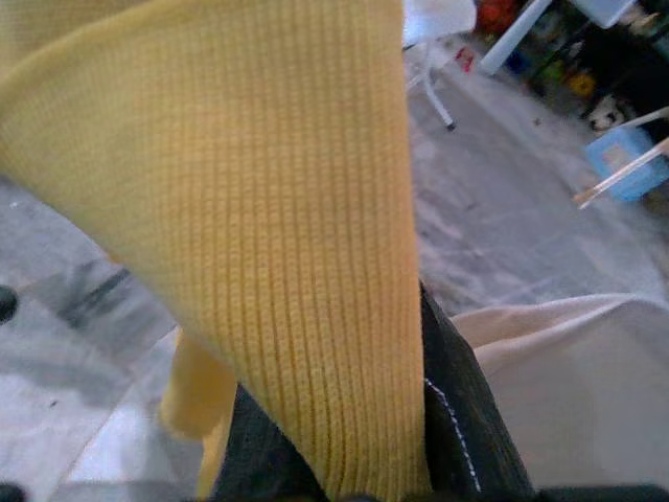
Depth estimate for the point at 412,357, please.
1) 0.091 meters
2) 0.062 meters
2)
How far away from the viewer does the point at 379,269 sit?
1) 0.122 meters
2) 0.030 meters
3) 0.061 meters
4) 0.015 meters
3)
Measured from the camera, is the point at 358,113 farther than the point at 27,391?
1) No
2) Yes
1)
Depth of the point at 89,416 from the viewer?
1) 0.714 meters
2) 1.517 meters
1)
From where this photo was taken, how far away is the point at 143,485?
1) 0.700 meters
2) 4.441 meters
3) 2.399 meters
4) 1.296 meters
1)
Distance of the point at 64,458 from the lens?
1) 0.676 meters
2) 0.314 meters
1)
